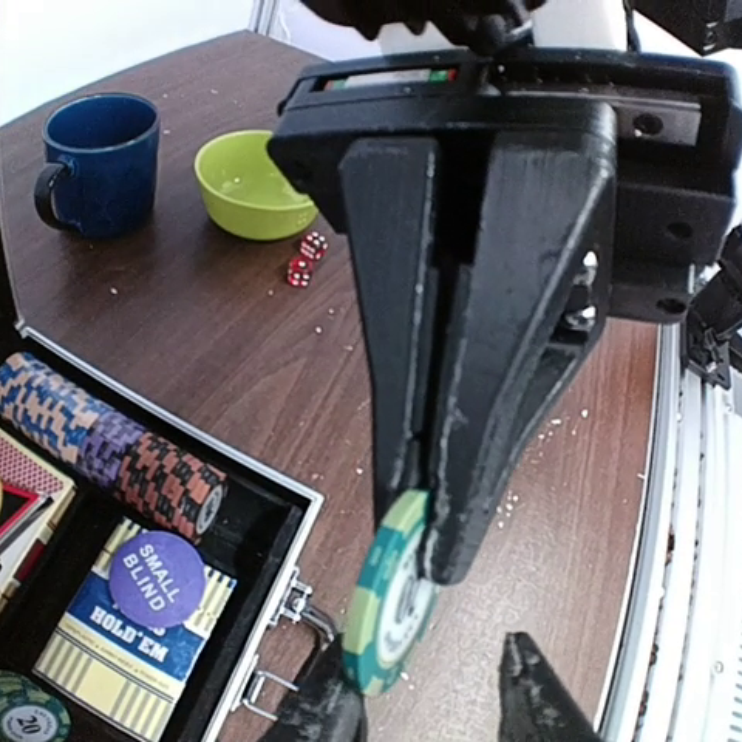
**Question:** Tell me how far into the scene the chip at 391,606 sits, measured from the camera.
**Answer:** Relative to the camera, the chip at 391,606 sits at a depth of 78 mm.

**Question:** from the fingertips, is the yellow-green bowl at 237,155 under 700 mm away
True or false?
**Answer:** True.

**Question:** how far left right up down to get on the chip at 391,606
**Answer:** Pointing the fingers straight at the chip at 391,606 calls for a shift of 7 mm to the left and 22 mm up.

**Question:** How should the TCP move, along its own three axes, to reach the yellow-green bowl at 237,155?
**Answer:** In gripper coordinates, the offset from the fingertips to the yellow-green bowl at 237,155 is 164 mm to the left, 103 mm up and 366 mm forward.

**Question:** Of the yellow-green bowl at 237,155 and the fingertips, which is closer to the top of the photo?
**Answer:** The yellow-green bowl at 237,155 is nearer the top of the photo than the fingertips.

